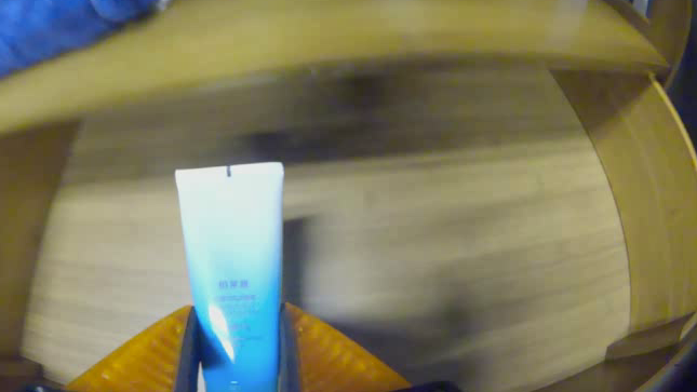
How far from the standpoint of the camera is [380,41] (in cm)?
16.8

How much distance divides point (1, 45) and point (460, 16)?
28.9 centimetres

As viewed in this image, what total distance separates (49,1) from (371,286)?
285mm

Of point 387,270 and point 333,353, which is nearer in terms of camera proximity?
point 333,353

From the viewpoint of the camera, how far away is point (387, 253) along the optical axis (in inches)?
9.33

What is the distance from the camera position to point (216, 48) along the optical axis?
16.3 cm

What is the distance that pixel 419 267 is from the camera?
0.234 metres

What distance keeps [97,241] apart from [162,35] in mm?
186

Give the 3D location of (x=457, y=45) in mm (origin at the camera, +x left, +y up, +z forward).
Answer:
(-64, 88, 169)

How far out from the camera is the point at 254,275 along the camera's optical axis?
0.121 metres

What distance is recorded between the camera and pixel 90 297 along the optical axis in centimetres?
20.1

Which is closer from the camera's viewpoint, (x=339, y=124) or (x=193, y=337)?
(x=193, y=337)

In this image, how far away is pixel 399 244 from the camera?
0.788 ft

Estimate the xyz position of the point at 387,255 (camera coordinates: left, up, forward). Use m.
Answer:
(-0.028, -0.045, 0.236)

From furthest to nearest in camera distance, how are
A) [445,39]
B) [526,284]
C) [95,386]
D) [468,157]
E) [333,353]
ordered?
[468,157]
[526,284]
[445,39]
[333,353]
[95,386]

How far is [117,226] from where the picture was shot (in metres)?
0.229

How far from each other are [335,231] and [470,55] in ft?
0.504

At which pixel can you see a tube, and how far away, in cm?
(231, 253), 11.7 cm
